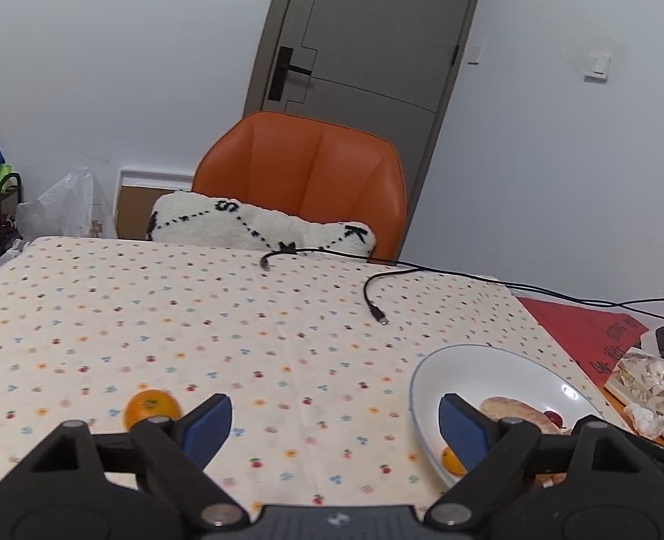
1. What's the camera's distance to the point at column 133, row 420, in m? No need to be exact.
0.19 metres
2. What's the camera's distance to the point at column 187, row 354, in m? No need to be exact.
0.30 metres
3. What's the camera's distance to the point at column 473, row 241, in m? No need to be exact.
1.45 metres
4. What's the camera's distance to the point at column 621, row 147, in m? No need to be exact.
0.83 metres
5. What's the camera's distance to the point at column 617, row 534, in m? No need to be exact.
0.04 metres
